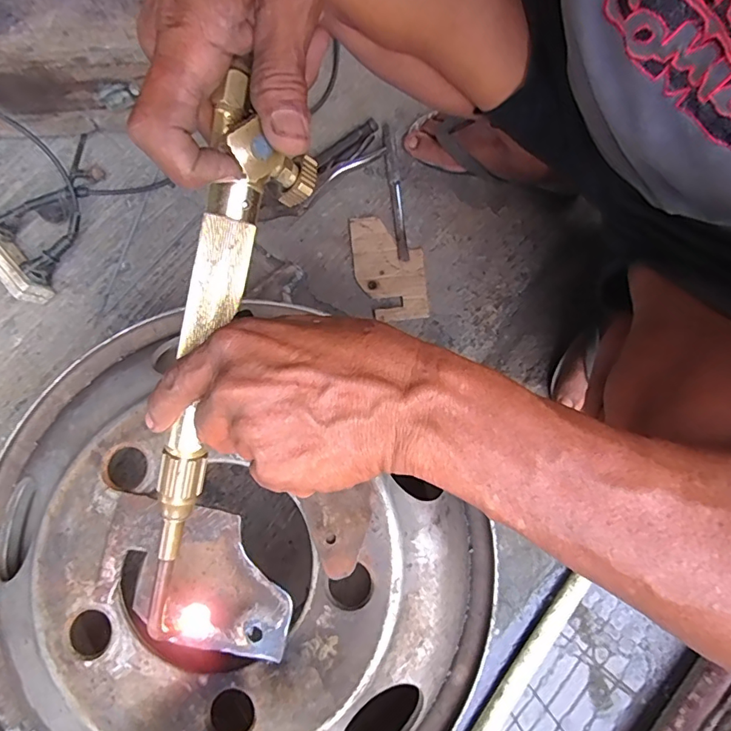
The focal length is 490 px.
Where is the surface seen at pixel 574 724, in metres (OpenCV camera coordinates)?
(0.278, 0.476, 0.646)

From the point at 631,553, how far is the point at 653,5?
24.5 cm

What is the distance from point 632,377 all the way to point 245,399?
226 mm

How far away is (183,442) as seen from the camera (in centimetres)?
26.5

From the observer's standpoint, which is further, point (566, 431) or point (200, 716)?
point (200, 716)

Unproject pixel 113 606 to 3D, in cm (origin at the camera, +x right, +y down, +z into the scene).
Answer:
(-18.8, 18.0, 36.3)

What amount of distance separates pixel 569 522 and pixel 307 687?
10.33 inches

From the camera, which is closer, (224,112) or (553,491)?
(553,491)

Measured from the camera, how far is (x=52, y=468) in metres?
0.40

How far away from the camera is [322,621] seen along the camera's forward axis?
356 mm

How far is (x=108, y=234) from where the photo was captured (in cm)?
65.8

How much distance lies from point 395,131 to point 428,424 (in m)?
0.61

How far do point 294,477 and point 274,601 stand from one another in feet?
0.65

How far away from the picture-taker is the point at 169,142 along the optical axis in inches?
7.75

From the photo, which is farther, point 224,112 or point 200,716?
point 200,716

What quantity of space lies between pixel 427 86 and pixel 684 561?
43.5 cm

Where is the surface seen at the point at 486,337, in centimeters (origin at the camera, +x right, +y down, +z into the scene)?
(15.7, -3.6, 63.1)

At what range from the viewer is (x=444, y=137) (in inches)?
25.55

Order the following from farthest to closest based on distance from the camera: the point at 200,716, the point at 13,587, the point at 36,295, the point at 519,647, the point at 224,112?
the point at 36,295 > the point at 519,647 > the point at 13,587 > the point at 200,716 > the point at 224,112

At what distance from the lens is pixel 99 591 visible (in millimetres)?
363

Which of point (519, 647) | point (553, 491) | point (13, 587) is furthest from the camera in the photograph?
point (519, 647)

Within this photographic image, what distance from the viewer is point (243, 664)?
353 mm

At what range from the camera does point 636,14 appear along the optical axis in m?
0.24
